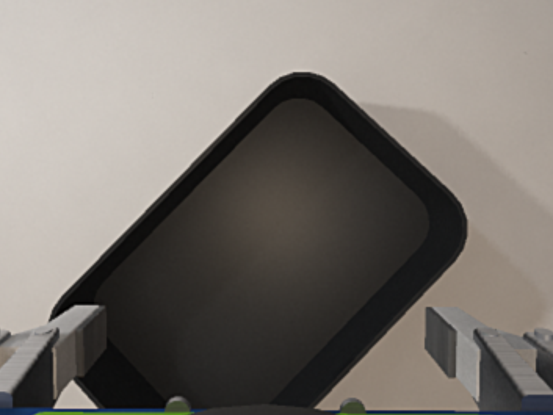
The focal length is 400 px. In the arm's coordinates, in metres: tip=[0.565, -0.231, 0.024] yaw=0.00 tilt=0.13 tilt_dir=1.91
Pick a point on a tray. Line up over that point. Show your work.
Tray: pixel (270, 259)
Going straight down, the gripper lands at: (272, 273)
Offset right in the image: about -0.001 m
Offset up in the image: about 0.009 m
Image right, in the arm's axes = (cos(yaw), sin(yaw)) = (cos(0.00), sin(0.00)) = (1.000, 0.000)
Image up, in the arm's axes = (-sin(yaw), cos(yaw)) = (0.000, 1.000)
Move = offset right * image right + offset up * image up = -0.001 * (1.000, 0.000) + 0.009 * (0.000, 1.000) = (-0.001, 0.009) m
Goal = tip + move = (0.565, -0.231) + (-0.001, 0.009) = (0.564, -0.222) m
Distance to move = sqrt((-0.001)^2 + 0.009^2) = 0.009 m
Already lined up (within 0.02 m)? 0.009 < 0.02, so yes
